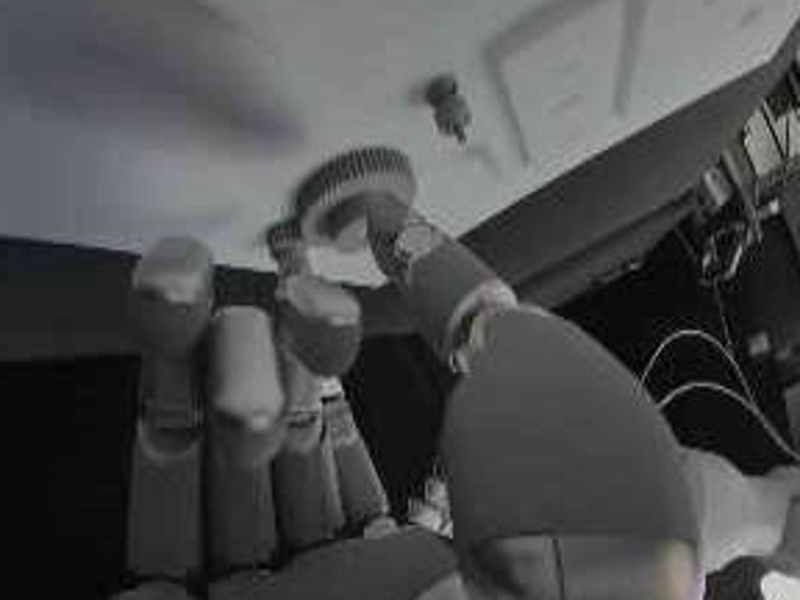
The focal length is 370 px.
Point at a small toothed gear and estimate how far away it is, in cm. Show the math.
Pixel: (331, 204)
Edges: (304, 238), (400, 153)
Size in the image = √((400 - 304)² + (238 - 153)²) = 128 px
Physical size ≈ 5.6 cm
Distance from the camera = focal length · physical size / size in the image = 370 · 5.6 / 128 = 16.2 cm
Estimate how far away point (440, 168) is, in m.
0.197
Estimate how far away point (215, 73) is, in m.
0.092
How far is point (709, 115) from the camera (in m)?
0.256
